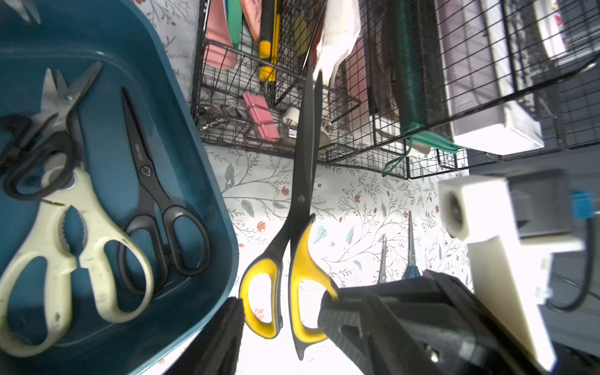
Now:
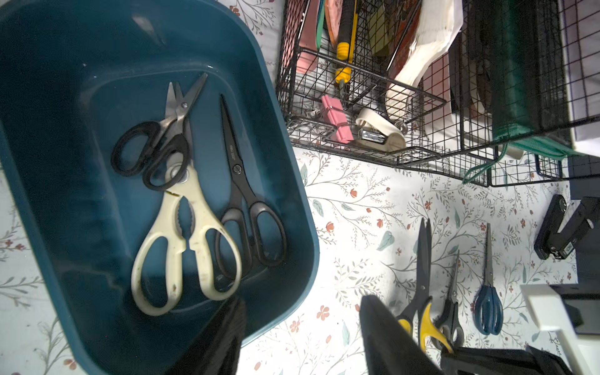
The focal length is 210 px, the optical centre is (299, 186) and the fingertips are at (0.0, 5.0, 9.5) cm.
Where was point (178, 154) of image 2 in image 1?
[60, 155]
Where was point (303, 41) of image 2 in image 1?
[214, 34]
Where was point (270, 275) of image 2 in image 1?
[192, 284]
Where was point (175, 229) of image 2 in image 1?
[58, 246]
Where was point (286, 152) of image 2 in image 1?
[196, 149]
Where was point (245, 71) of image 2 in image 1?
[147, 61]
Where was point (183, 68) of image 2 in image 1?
[67, 53]
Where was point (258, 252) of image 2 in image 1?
[175, 261]
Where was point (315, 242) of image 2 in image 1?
[233, 242]
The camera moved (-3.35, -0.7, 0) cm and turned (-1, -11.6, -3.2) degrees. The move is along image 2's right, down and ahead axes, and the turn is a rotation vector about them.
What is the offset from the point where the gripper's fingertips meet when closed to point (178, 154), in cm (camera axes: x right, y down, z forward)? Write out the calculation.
In image 1: (60, 155)
Lens distortion: small
Corrected for the turn = (60, 155) rotated by (1, 11.6, 3.2) degrees = (141, 147)
Shift in x = 141 − 178 = -37 px
Pixels from centre = 141 − 299 = -158 px
Depth = (focal length × move right − pixels from centre × move ahead) ÷ shift = (210 × (-3.35) − (-158) × 0) ÷ (-37) = (-703.5 − 0) ÷ (-37) = -703.5 ÷ (-37) = 19.0 cm
Right of the camera = (x − centre x) × depth ÷ focal length = (178 − 299) × 19.0 ÷ 210 = -10.9 cm
Down from the camera = (y − centre y) × depth ÷ focal length = (154 − 186) × 19.0 ÷ 210 = -2.9 cm
Offset = (right, down, depth) − fingertips = (-10.9, -2.9, 19.0) − (0.0, 5.0, 9.5) = (-10.9, -7.9, 9.5) cm
Is that point where the fingertips would close? no
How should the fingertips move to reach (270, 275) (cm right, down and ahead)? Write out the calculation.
In image 1: (192, 284)
Lens distortion: small
Corrected for the turn = (192, 284) rotated by (1, 11.6, 3.2) degrees = (237, 268)
Shift in x = 237 − 270 = -33 px
Pixels from centre = 237 − 299 = -62 px
Depth = (focal length × move right − pixels from centre × move ahead) ÷ shift = (210 × (-3.35) − (-62) × 0) ÷ (-33) = (-703.5 − 0) ÷ (-33) = -703.5 ÷ (-33) = 21.3 cm
Right of the camera ≈ -2.9 cm
Down from the camera ≈ 8.4 cm
Offset = (right, down, depth) − fingertips = (-2.9, 8.4, 21.3) − (0.0, 5.0, 9.5) = (-2.9, 3.4, 11.8) cm
Is that point where the fingertips would close? no
